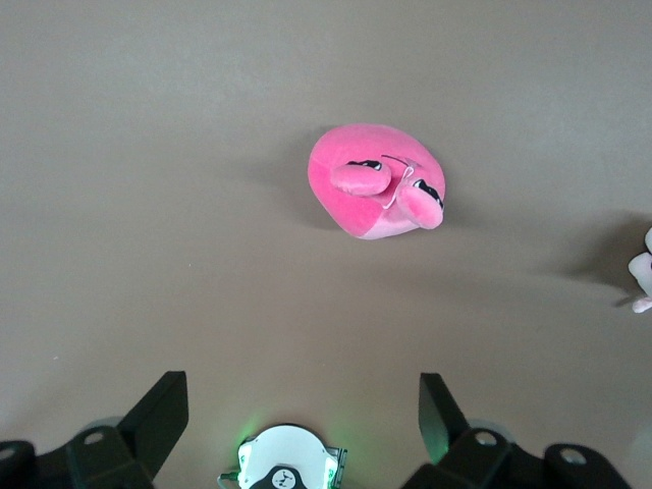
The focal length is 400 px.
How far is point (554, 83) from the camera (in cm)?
53.3
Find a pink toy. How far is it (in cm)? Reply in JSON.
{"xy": [377, 180], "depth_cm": 39.1}
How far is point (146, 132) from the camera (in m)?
0.582
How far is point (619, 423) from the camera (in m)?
0.671
